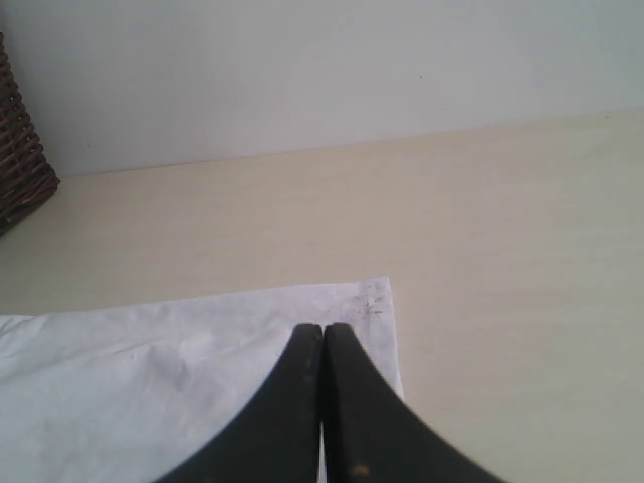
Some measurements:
Can you tell how far the spot at pixel (222, 282) is from the camera?

Somewhere near 44.9 centimeters.

Is the spot at pixel (228, 142) farther from the camera than the spot at pixel (57, 446)?

yes

Let me know the depth of the spot at pixel (370, 317).

The depth is 38.6 centimeters.

Determine whether the spot at pixel (182, 277) is located at a distance greater than 30 centimeters from the camera.

yes

